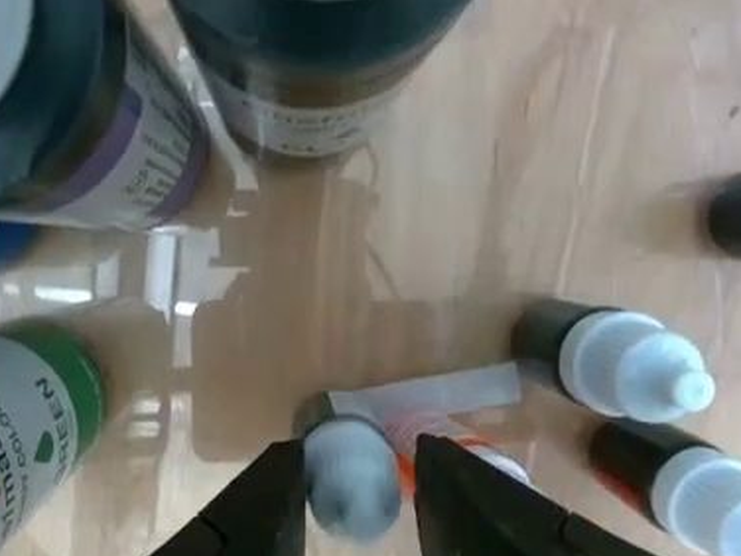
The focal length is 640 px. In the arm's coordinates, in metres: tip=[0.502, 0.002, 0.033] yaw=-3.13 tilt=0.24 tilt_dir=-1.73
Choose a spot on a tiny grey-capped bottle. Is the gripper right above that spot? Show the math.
Tiny grey-capped bottle: pixel (347, 480)
Spot straight below the gripper: (354, 452)
Gap right in the picture ~ -0.003 m
Gap up in the picture ~ -0.001 m
Picture right, in the arm's axes = (cos(yaw), sin(yaw)) = (cos(-3.13), sin(-3.13)) = (-1.000, -0.012)
Picture up, in the arm's axes = (-sin(yaw), cos(yaw)) = (0.012, -1.000)
Move = gap right * picture right + gap up * picture up = -0.003 * (-1.000, -0.012) + (-0.001) * (0.012, -1.000) = (0.003, 0.001) m
Goal = tip + move = (0.502, 0.002) + (0.003, 0.001) = (0.505, 0.003) m
Distance to move = sqrt(0.003**2 + 0.001**2) = 0.003 m
Lined up (within 0.02 m)? 0.003 < 0.02, so yes
